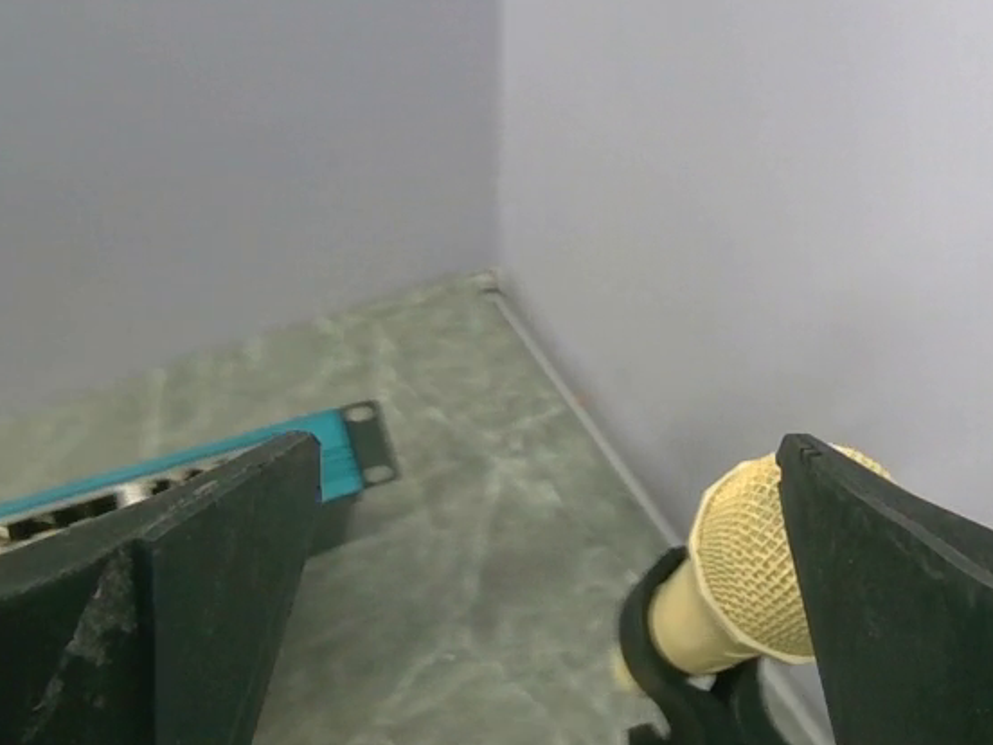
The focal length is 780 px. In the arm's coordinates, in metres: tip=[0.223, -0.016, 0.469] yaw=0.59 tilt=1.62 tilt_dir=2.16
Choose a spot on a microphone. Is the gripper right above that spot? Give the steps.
Microphone: at (725, 605)
Going straight down, the gripper lands: below the picture
Error right in the picture ~ 0.044 m
Error up in the picture ~ -0.009 m (measured parallel to the ground, though from here the point appears above the landing spot)
Picture right, in the arm's axes = (cos(yaw), sin(yaw)) = (cos(0.59), sin(0.59)) = (0.831, 0.556)
Picture up, in the arm's axes = (-sin(yaw), cos(yaw)) = (-0.556, 0.831)
Move = error right * picture right + error up * picture up = 0.044 * (0.831, 0.556) + (-0.009) * (-0.556, 0.831) = (0.042, 0.017) m
Goal = tip + move = (0.223, -0.016) + (0.042, 0.017) = (0.265, 0.001) m
Distance to move = sqrt(0.042**2 + 0.017**2) = 0.045 m
Lined up (within 0.02 m)? 0.045 >= 0.02, so no
